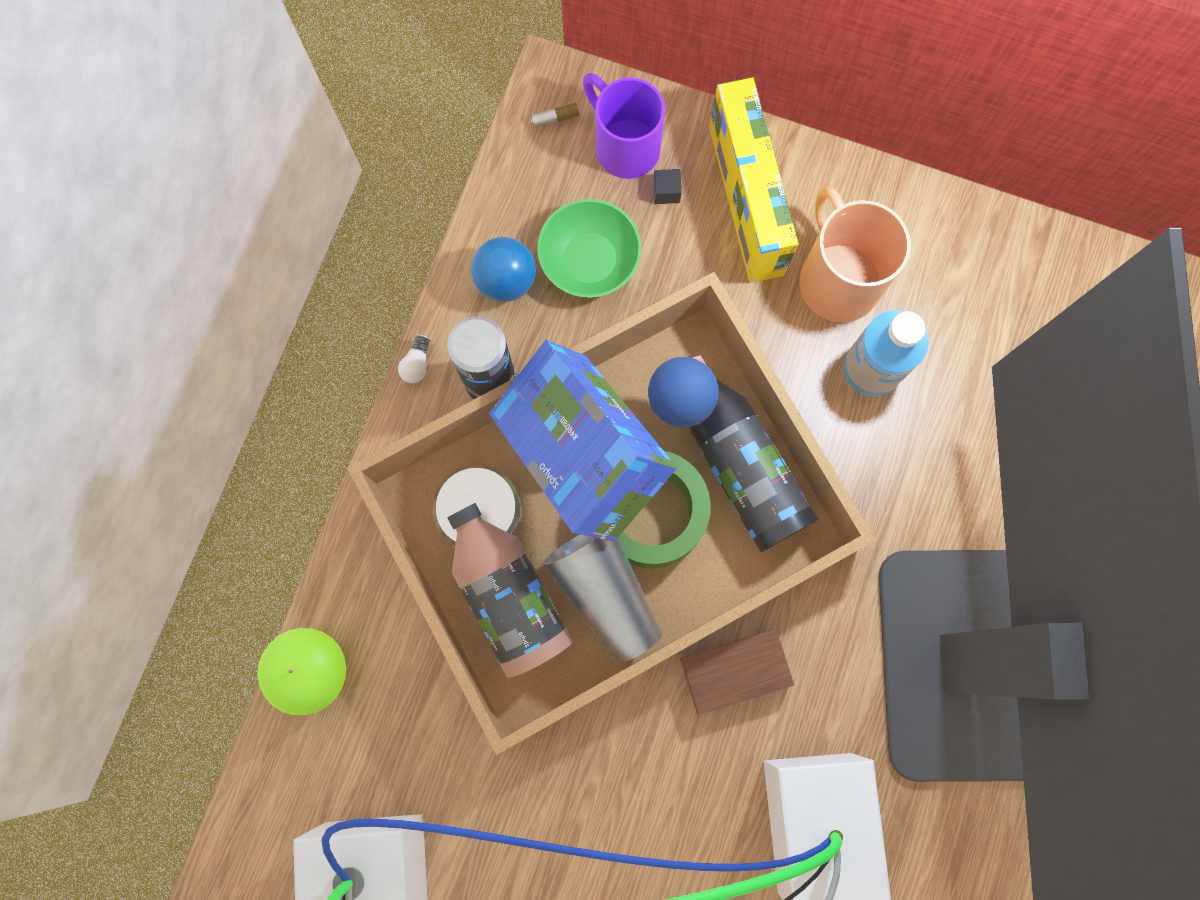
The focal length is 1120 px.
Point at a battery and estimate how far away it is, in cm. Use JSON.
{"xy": [555, 115], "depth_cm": 119.5}
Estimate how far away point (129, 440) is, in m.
1.400
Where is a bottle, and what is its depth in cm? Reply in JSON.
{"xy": [505, 594], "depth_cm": 101.8}
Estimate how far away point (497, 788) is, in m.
1.075
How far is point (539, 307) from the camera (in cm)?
116.8
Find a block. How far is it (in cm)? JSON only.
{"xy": [737, 671], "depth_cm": 106.8}
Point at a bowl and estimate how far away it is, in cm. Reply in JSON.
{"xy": [589, 248], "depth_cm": 117.6}
